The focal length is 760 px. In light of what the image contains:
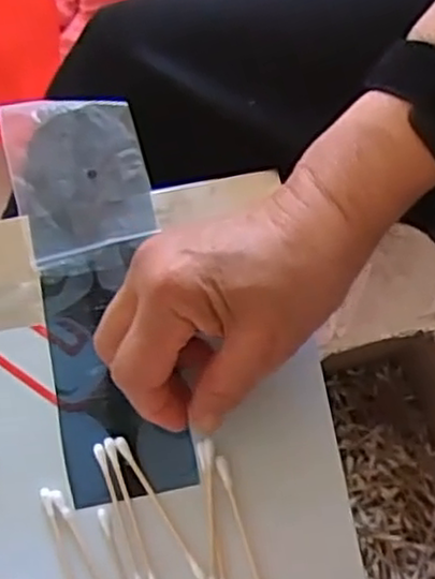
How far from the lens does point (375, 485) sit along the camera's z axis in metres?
0.714

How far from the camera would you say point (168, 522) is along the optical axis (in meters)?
0.340

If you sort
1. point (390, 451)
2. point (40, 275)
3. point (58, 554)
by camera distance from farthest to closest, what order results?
point (390, 451)
point (40, 275)
point (58, 554)

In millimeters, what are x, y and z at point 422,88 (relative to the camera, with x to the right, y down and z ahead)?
(73, -72, 288)

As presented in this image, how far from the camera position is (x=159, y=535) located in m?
0.338

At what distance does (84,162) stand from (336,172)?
141 mm

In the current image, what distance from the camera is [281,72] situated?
0.376m

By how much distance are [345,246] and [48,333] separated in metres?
0.153

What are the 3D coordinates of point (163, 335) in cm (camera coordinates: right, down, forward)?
(-2.1, 1.7, 29.0)

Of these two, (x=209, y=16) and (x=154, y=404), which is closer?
(x=154, y=404)

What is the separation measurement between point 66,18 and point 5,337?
0.646 metres

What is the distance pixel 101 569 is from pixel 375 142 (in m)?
0.215

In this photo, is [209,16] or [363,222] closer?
[363,222]

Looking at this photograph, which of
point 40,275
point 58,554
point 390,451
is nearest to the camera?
point 58,554

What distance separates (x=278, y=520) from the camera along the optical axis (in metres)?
0.342

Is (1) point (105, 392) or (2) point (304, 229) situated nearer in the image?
(2) point (304, 229)

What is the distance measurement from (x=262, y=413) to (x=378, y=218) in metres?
0.111

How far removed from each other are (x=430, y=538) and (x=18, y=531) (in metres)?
0.478

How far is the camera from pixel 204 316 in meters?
0.290

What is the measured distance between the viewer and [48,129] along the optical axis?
0.388 metres

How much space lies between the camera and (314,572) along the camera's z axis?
334 mm

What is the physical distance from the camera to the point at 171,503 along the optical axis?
343mm

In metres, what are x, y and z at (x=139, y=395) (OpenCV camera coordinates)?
(-0.032, 0.043, 0.305)
